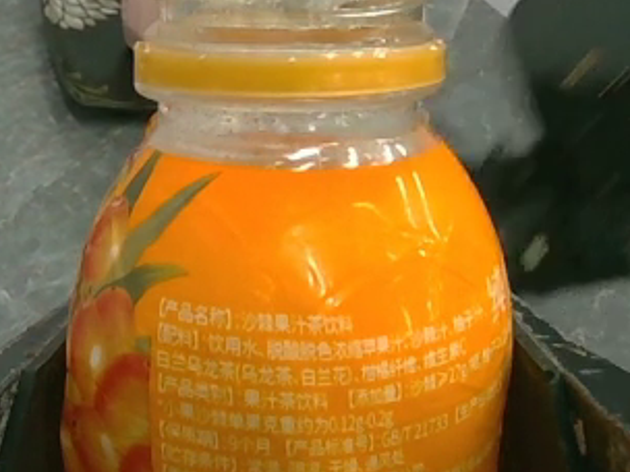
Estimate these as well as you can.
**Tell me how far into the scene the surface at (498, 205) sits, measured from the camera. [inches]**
Its depth is about 11.6 inches.

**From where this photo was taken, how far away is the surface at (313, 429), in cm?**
The surface at (313, 429) sits about 9.1 centimeters away.

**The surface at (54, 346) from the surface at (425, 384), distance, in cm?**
They're about 5.1 centimeters apart.

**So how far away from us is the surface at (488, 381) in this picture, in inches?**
4.0 inches or so.

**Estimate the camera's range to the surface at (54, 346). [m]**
The depth is 0.111 meters.

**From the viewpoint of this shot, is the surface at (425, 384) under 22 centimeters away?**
yes

